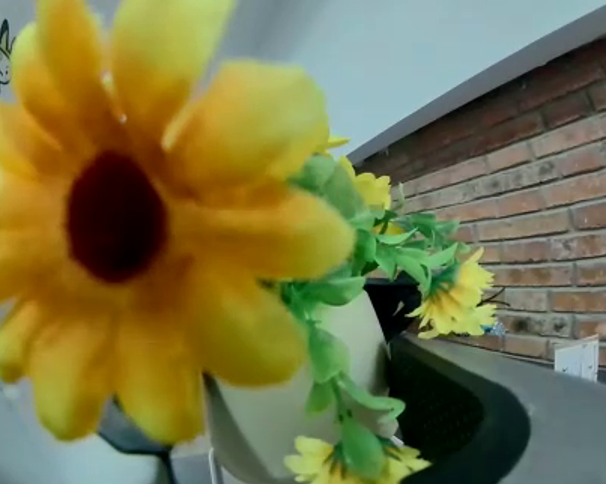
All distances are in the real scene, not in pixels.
- distance between the spot at <376, 111> and the spot at <489, 87>: 33.2cm
- distance between the spot at <370, 24> and the spot at <492, 196>: 68.4cm
- distance between the spot at <336, 33> and the spot at <277, 48>: 85.3cm
- the spot at <370, 24>-the spot at <336, 33> closer to camera: The spot at <370, 24>
